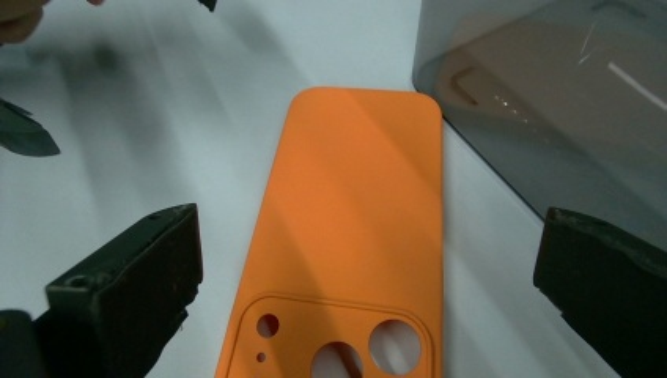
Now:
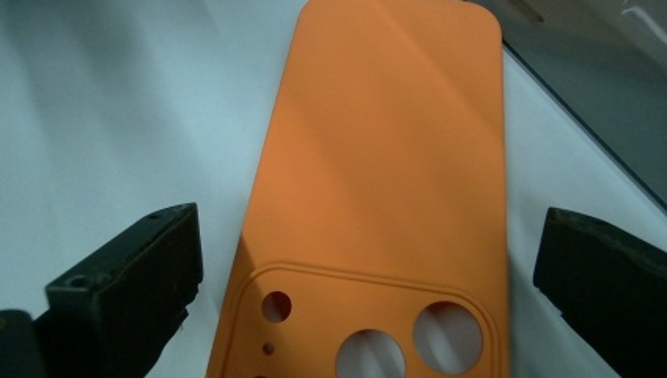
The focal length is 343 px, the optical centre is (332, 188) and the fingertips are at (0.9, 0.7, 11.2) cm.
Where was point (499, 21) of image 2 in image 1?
[440, 105]
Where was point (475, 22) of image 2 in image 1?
[421, 108]
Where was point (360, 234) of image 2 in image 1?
[331, 269]
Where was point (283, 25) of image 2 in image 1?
[279, 111]
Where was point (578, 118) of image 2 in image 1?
[505, 179]
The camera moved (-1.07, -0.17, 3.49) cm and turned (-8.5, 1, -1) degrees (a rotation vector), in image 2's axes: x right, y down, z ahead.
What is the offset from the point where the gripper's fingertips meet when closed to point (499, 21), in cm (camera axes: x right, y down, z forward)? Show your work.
Same point in image 1: (440, 105)
Lens distortion: small
Without the rotation = (440, 105) rotated by (8.5, -1, 1) degrees = (440, 51)
Disparity in x = 440 - 499 = -59 px
Pixels from centre = 440 - 332 = 108 px
Depth = (focal length · move right - pixels from centre · move ahead) / disparity = (343 · (-1.07) - 108 · 3.49) / (-59) = (-367.01 - 376.92) / (-59) = -743.93 / (-59) = 12.6 cm
Right of the camera = (x - centre x) · depth / focal length = (499 - 332) · 12.6 / 343 = 6.1 cm
Down from the camera = (y - centre y) · depth / focal length = (21 - 188) · 12.6 / 343 = -6.1 cm
From the fingertips = (right, down, depth) - fingertips = (6.1, -6.1, 12.6) - (0.9, 0.7, 11.2) = (5.2, -6.8, 1.4) cm
Between the fingers? no
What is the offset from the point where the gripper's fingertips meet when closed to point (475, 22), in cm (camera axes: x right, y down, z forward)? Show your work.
Same point in image 1: (421, 108)
Lens distortion: small
Without the rotation = (421, 108) rotated by (8.5, -1, 1) degrees = (421, 54)
Disparity in x = 421 - 475 = -54 px
Pixels from centre = 421 - 332 = 89 px
Depth = (focal length · move right - pixels from centre · move ahead) / disparity = (343 · (-1.07) - 89 · 3.49) / (-54) = (-367.01 - 310.61) / (-54) = -677.62 / (-54) = 12.5 cm
Right of the camera = (x - centre x) · depth / focal length = (475 - 332) · 12.5 / 343 = 5.2 cm
Down from the camera = (y - centre y) · depth / focal length = (22 - 188) · 12.5 / 343 = -6.0 cm
From the fingertips = (right, down, depth) - fingertips = (5.2, -6.0, 12.5) - (0.9, 0.7, 11.2) = (4.3, -6.7, 1.3) cm
Between the fingers? no
